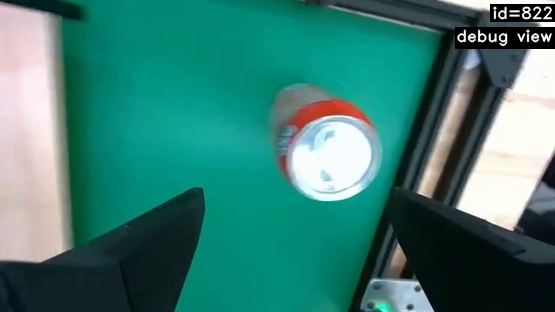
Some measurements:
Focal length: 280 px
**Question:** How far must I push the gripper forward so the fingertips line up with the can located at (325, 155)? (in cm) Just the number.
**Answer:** 6.1

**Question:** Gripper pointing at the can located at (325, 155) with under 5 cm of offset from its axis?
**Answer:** yes

